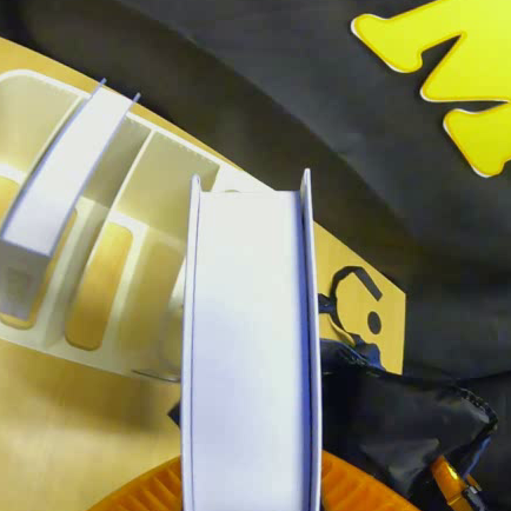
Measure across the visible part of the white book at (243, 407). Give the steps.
True size ≈ 4.0 cm
Edge pixels: (181, 408), (319, 406)
Apparent size = √((319 - 181)² + (408 - 406)²) = 138 px
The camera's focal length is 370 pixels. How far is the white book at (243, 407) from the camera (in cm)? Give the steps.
Depth = focal length · true size / apparent size = 370 · 4.0 / 138 = 10.7 cm
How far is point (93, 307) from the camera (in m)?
0.40
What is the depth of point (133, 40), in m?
0.37
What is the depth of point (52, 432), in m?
0.34
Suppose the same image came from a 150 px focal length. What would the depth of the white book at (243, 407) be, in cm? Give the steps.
Depth = focal length · true size / apparent size = 150 · 4.0 / 138 = 4.3 cm
